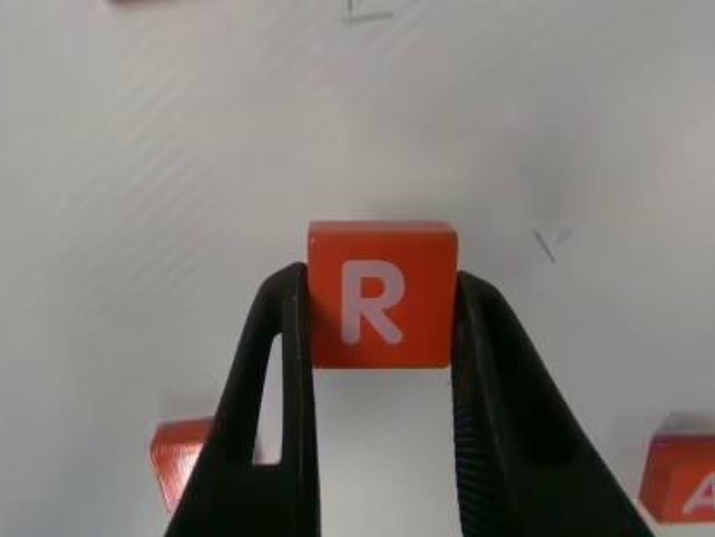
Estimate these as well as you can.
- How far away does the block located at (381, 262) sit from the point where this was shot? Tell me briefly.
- 116 millimetres or so.
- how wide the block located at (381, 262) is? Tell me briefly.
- About 30 millimetres, judging by the image.
